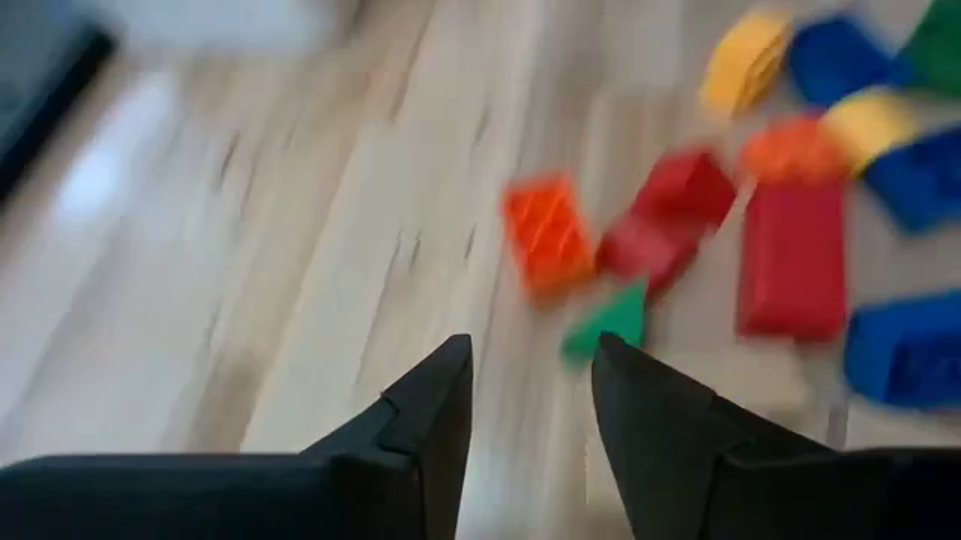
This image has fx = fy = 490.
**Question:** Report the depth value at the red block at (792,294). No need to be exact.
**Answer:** about 17 cm

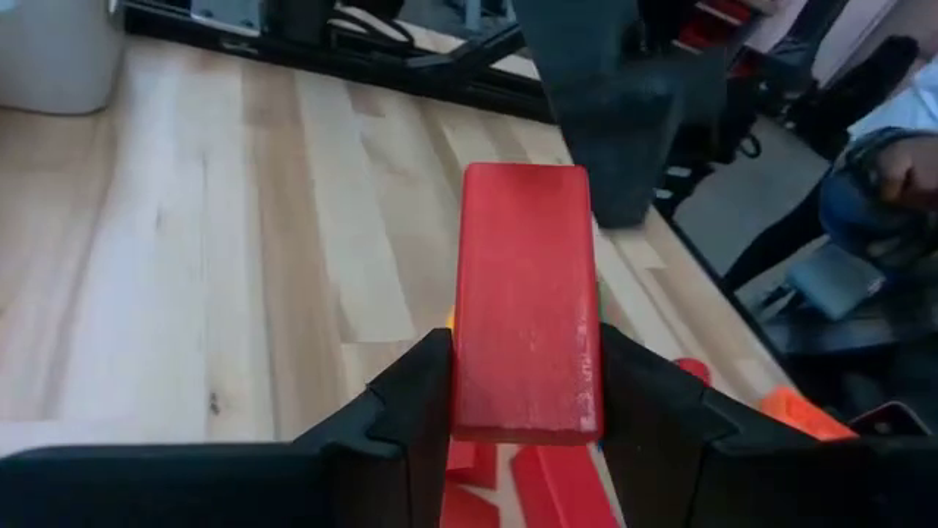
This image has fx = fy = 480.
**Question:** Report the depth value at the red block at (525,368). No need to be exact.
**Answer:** about 9 cm

